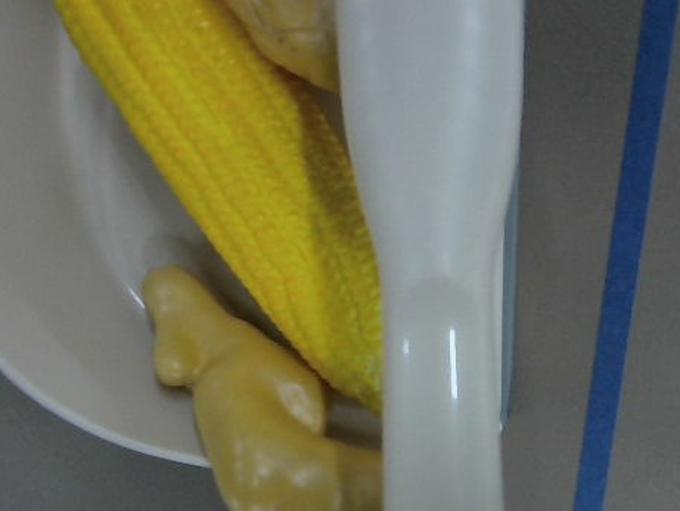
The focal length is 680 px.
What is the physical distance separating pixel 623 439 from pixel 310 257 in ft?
0.418

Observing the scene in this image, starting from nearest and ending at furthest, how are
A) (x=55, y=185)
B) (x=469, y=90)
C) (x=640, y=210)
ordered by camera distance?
(x=469, y=90)
(x=640, y=210)
(x=55, y=185)

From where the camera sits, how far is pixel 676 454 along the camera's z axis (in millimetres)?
223

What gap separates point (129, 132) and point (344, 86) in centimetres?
12.6

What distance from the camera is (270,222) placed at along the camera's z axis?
19.0 centimetres

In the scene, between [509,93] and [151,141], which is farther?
[151,141]

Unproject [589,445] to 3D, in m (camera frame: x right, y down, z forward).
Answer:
(0.086, 0.066, 0.229)

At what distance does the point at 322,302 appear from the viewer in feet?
0.631

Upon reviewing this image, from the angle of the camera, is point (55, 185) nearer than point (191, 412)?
No

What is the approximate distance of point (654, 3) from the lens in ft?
0.659

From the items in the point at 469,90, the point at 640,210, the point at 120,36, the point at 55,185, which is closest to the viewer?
the point at 469,90

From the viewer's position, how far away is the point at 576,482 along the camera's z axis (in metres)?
0.232

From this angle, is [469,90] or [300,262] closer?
[469,90]

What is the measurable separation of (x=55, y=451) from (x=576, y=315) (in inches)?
8.14

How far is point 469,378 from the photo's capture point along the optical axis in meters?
0.125

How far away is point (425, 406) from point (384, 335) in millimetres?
17

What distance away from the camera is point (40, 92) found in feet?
0.772

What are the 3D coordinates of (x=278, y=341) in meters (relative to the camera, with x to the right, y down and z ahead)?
(-0.021, 0.030, 0.235)

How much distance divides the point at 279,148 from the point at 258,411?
0.243 ft

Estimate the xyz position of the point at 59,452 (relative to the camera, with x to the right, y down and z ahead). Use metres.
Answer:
(-0.111, 0.078, 0.275)

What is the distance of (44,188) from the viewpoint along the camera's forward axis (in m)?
0.236

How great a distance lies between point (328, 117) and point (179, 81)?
0.041 metres

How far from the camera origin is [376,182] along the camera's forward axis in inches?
5.28
